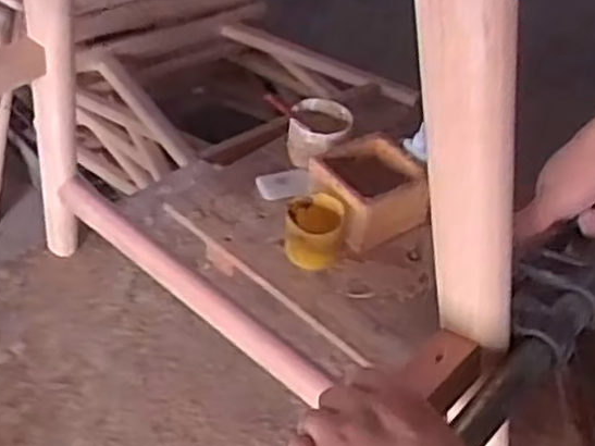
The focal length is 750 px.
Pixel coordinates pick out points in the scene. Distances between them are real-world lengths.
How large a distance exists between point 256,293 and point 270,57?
1.382 metres

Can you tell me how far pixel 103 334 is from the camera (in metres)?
0.908

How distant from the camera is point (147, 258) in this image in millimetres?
817

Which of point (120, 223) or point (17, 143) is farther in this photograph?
point (17, 143)

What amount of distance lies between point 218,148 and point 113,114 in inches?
14.83

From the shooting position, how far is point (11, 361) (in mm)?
871

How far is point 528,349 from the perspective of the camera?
0.518 m

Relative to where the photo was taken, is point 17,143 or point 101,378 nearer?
point 101,378

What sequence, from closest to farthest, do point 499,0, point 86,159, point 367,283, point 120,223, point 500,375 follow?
1. point 499,0
2. point 500,375
3. point 120,223
4. point 367,283
5. point 86,159

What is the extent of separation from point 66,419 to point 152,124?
1.072m

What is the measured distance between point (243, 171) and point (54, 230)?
0.280m

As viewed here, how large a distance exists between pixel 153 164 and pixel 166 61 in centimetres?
40.0

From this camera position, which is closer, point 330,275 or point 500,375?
point 500,375

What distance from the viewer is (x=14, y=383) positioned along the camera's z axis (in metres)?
0.851

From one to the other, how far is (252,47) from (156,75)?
0.298 meters

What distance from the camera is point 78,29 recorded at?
7.077 feet

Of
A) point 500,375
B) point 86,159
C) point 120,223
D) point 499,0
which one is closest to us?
point 499,0

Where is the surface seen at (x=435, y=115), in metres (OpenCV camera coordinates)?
(0.080, -0.062, 0.436)

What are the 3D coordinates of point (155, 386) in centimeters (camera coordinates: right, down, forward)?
(-16.5, 19.0, 85.8)

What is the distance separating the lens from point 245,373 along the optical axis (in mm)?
875

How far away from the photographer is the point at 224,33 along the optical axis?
2.120 m

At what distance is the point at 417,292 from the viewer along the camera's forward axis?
923 mm

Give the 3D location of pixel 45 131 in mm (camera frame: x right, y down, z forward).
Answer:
(-278, -101, 823)
